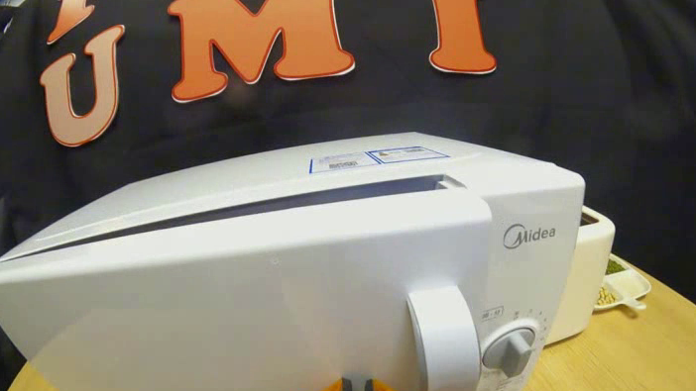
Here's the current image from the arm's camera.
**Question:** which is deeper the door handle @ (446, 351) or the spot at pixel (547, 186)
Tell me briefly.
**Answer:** The spot at pixel (547, 186) is more distant.

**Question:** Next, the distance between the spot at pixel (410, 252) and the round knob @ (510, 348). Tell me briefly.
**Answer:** I'd say 0.115 meters.

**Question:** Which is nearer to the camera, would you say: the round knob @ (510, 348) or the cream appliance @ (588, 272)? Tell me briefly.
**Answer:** It's the round knob.

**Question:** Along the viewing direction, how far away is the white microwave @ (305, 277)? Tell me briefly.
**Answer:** Looks like 0.114 meters.

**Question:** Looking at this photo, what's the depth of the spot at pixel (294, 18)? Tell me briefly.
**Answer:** 0.520 meters or so.

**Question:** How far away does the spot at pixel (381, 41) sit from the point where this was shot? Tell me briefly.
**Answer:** Somewhere near 0.553 meters.

